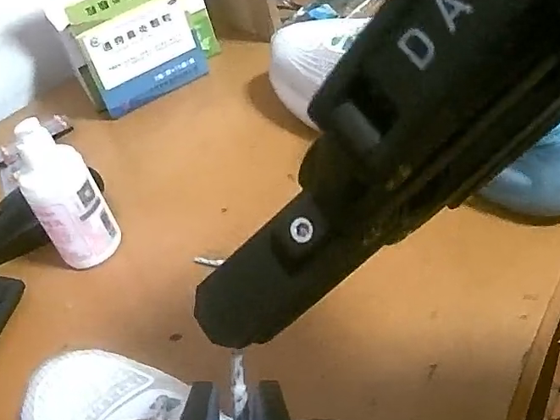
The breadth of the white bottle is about 44mm.
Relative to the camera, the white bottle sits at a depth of 383mm.
